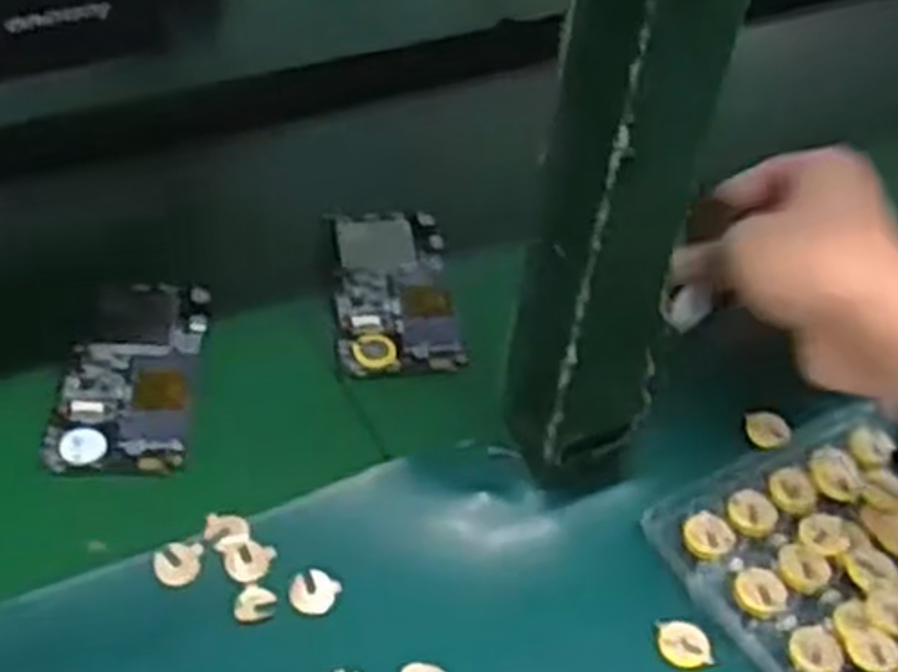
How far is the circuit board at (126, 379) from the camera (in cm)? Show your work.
Endpoints: (133, 284), (133, 474)
True span ≈ 9.3 cm
Apparent span = 474 - 284 = 190 px
Focal length ≈ 1220 px
Depth = focal length * true span / apparent span = 1220 * 9.3 / 190 = 59.7 cm
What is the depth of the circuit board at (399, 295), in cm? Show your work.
Endpoints: (398, 212), (398, 375)
True span ≈ 8.8 cm
Apparent span = 375 - 212 = 163 px
Depth = focal length * true span / apparent span = 1220 * 8.8 / 163 = 65.9 cm
